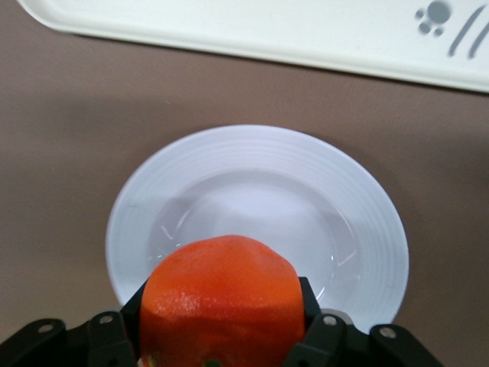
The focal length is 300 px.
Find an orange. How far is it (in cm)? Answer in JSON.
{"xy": [221, 303], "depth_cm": 10.7}
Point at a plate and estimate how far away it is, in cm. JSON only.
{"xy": [277, 186], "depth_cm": 21.1}
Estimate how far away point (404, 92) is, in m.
0.20
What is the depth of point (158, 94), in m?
0.21
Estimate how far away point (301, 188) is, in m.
0.21
